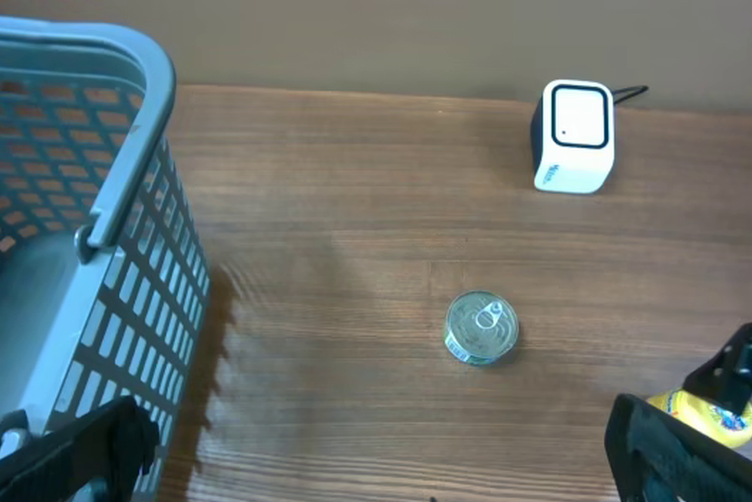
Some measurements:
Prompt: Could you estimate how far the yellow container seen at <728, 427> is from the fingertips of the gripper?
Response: 0.382 m

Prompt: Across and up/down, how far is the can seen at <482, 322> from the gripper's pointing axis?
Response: right by 0.111 m and down by 0.202 m

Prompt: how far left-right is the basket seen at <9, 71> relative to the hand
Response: left by 0.270 m

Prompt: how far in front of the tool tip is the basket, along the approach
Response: 0.290 m

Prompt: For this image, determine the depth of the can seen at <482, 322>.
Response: 0.484 m

